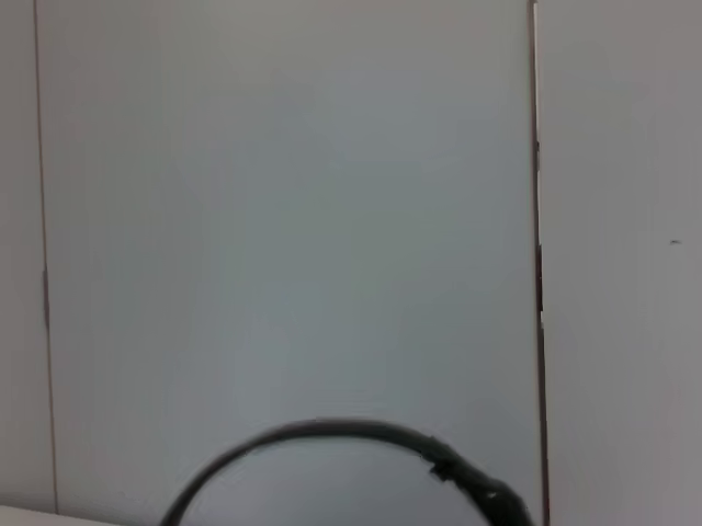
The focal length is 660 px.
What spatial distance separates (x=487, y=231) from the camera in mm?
429

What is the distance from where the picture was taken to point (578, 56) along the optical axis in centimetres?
40.6

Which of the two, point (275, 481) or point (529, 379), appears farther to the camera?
point (275, 481)

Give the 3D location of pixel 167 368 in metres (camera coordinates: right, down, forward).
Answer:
(-0.149, 0.081, 0.521)

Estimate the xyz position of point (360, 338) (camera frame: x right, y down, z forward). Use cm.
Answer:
(0.1, 5.1, 46.3)

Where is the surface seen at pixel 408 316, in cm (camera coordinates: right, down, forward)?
(3.4, 3.5, 45.0)

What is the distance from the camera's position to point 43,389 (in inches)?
22.27

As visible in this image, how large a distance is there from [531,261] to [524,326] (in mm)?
42

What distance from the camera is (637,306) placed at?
0.401m

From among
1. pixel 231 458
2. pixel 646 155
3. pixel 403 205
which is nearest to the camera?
pixel 646 155

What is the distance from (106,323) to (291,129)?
221 mm

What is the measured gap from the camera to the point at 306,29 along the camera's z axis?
46.4 cm

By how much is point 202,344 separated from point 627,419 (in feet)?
0.991

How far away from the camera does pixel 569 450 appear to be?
418 mm

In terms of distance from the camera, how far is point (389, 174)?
450mm

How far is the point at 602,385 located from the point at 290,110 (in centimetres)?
27.7

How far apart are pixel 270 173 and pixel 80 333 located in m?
0.215

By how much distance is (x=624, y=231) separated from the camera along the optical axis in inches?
15.84

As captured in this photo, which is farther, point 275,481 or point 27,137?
point 27,137

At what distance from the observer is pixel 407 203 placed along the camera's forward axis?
446 millimetres

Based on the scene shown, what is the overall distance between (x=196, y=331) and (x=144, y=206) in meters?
0.106

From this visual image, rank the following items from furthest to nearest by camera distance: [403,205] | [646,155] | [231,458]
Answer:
1. [231,458]
2. [403,205]
3. [646,155]

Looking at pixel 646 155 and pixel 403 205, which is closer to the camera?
pixel 646 155
